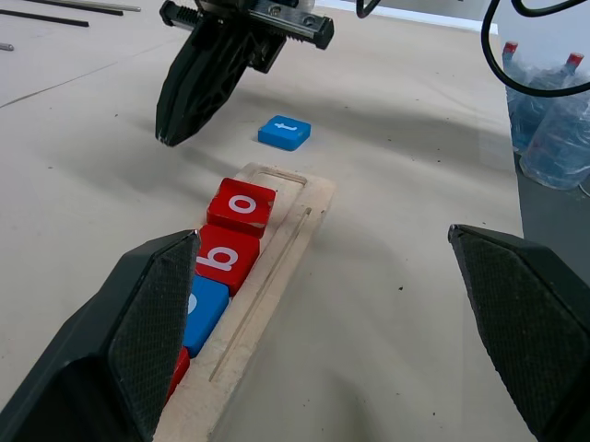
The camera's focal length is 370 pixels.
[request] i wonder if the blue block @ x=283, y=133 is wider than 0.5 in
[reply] yes
